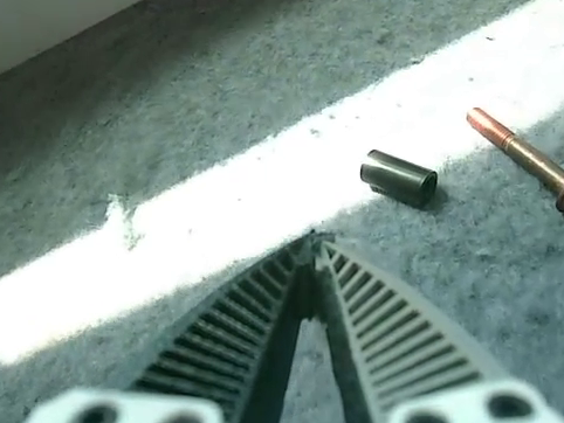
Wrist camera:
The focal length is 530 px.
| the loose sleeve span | 1.5 inches |
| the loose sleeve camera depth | 9.8 inches |
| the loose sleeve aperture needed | 0.7 inches |
